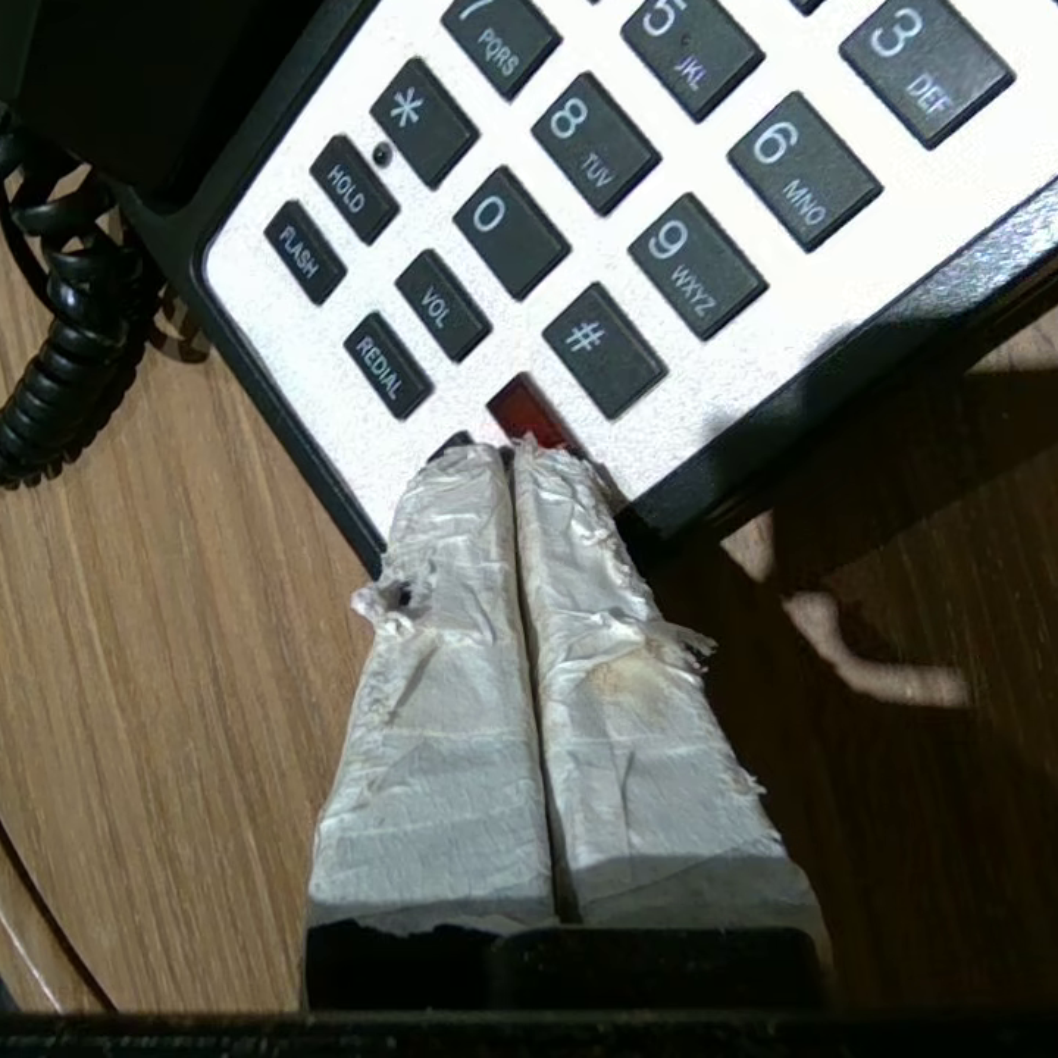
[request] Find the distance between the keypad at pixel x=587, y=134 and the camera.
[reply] About 12 cm
